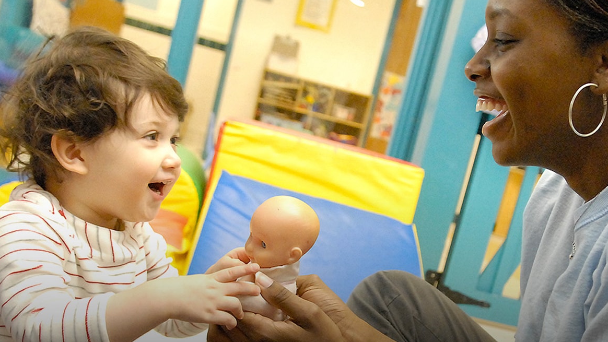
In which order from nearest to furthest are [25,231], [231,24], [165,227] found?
1. [25,231]
2. [165,227]
3. [231,24]

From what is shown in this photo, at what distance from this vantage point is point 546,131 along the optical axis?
65 centimetres

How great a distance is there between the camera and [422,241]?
5.28 ft

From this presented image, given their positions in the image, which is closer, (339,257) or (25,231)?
(25,231)

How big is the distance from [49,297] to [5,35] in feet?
3.09

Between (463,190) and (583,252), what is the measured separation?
95 cm

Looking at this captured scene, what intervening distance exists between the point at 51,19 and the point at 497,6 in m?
0.94

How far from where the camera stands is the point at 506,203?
157 centimetres

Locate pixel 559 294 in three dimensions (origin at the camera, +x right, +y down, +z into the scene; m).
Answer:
(0.33, 0.16, 0.65)

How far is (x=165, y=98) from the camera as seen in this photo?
603 millimetres

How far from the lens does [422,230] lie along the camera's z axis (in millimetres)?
1615

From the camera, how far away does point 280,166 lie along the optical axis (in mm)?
1300

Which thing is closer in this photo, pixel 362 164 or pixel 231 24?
pixel 362 164

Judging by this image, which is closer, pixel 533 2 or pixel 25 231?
pixel 25 231

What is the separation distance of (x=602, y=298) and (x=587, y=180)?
0.57 ft

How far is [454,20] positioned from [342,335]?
1.24 m

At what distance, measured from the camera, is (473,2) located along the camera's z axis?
1.54 metres

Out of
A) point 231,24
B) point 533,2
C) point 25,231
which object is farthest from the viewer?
point 231,24

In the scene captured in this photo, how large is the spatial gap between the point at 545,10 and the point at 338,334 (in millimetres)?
464

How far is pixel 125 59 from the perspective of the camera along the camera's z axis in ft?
1.94

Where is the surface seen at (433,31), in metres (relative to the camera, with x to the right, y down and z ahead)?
(0.44, -0.47, 1.72)

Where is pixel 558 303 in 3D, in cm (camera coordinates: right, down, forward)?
(33, 17, 65)

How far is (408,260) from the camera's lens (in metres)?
1.20
